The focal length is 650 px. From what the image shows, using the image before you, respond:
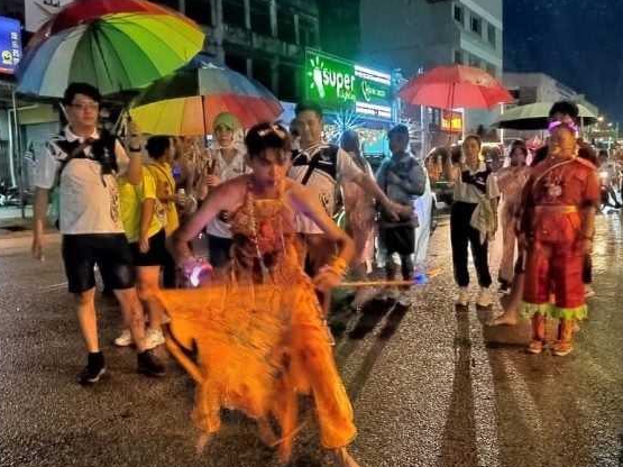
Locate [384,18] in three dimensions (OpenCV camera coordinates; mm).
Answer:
(5383, -15858, 48440)

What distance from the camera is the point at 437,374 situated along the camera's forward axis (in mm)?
4678

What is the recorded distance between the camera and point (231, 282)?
3.29m

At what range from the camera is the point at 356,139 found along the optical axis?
651 centimetres

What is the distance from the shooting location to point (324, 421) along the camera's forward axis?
9.68 ft

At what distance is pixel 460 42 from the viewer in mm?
46402

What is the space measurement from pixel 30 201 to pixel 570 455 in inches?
871

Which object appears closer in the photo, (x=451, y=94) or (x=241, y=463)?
(x=241, y=463)

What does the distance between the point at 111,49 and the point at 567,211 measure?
12.1ft

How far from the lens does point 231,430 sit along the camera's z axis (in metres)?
3.73

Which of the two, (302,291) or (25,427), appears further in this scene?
(25,427)

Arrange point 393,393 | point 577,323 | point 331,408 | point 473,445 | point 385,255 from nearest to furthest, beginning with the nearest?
point 331,408
point 473,445
point 393,393
point 577,323
point 385,255

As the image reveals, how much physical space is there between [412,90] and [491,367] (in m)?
4.29

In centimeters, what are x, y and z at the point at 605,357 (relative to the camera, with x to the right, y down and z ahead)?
(227, 96, 505)

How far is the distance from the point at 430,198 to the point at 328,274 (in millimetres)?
4999

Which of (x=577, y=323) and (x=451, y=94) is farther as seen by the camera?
(x=451, y=94)

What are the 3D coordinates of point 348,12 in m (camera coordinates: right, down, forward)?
(2.81, -16.75, 49.83)

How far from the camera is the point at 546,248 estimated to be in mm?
5083

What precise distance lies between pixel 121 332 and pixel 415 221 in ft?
10.5

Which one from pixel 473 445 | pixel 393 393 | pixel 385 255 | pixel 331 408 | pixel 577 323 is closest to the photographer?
pixel 331 408

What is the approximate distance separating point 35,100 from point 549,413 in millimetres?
19689

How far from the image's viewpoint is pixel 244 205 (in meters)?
3.29

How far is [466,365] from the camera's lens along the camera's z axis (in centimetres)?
489
